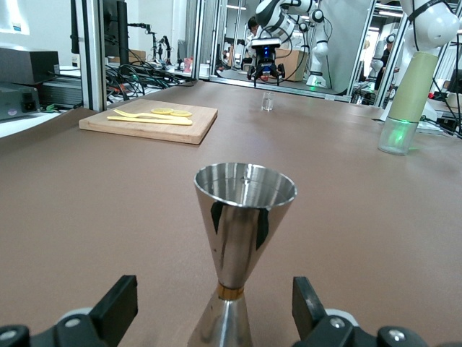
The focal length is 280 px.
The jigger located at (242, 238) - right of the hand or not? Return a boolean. True
